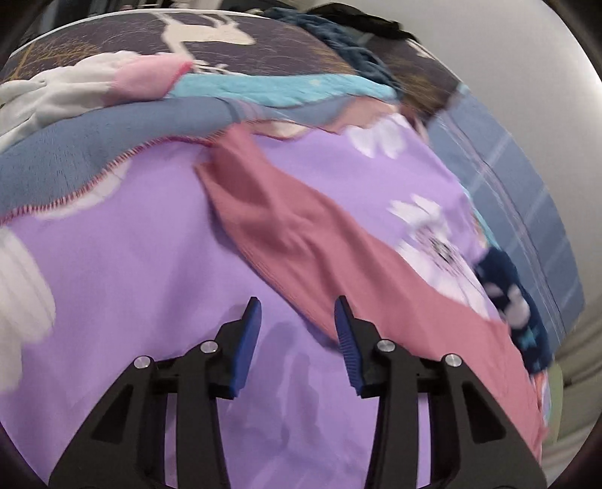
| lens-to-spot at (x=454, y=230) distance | 396 millimetres |
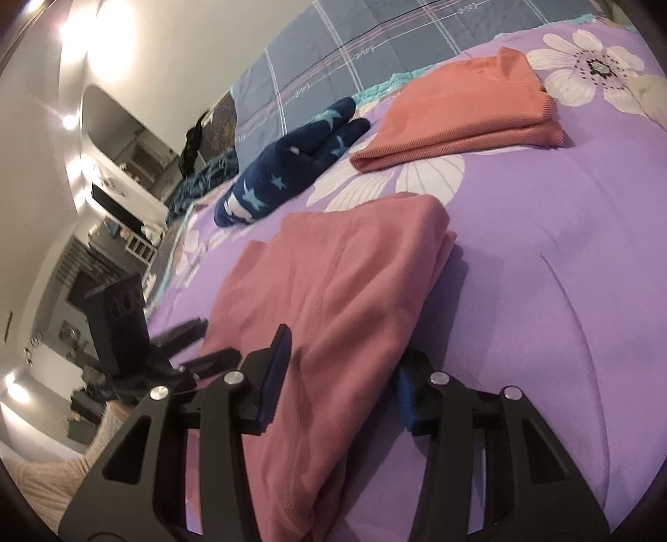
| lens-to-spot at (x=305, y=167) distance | 311 millimetres |
